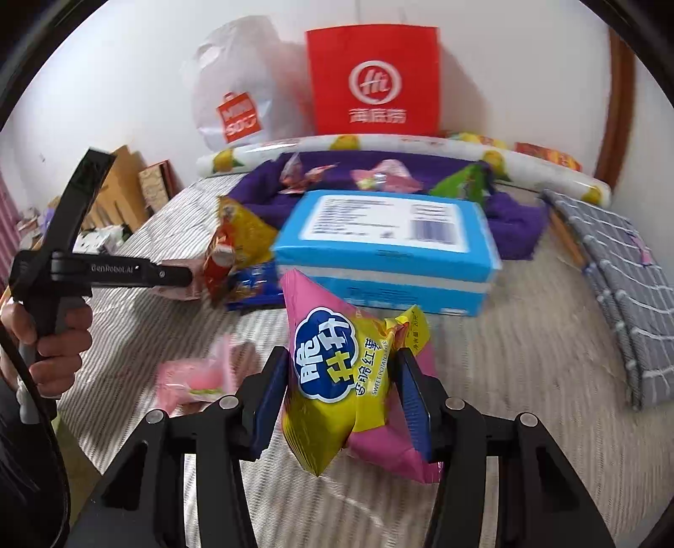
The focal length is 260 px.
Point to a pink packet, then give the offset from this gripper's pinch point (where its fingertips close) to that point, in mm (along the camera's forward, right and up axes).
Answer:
(198, 380), offset (9, -92, -22)

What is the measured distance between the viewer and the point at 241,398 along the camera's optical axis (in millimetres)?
76

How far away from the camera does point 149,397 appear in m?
0.15

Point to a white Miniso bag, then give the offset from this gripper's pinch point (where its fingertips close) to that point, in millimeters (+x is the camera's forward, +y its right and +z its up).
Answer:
(240, 93), offset (227, -191, 397)

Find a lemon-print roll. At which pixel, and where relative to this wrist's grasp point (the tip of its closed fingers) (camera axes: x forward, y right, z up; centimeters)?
(400, 148), offset (24.0, 9.3, 26.0)

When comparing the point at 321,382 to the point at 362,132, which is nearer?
the point at 321,382

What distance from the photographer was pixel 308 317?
4.30 inches

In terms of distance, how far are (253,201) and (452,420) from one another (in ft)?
1.03

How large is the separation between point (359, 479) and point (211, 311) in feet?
0.59

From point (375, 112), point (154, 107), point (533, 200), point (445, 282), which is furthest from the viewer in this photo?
point (154, 107)

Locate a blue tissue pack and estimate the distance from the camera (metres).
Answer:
[388,249], 0.164 metres

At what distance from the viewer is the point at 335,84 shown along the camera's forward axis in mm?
354

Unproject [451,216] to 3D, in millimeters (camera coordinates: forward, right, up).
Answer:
(182, 83, 54)

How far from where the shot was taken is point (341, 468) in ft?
0.40

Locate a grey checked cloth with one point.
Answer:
(624,287)

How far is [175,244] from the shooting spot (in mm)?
303

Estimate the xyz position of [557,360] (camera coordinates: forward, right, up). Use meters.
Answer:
(0.148, 0.172, -0.058)

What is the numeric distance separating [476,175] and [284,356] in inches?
10.64

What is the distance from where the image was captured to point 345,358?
99 millimetres

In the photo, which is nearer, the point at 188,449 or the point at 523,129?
the point at 188,449

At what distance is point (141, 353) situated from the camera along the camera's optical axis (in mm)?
180

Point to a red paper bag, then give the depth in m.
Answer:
(373,80), 0.335 m

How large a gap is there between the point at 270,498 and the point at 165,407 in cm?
9.1
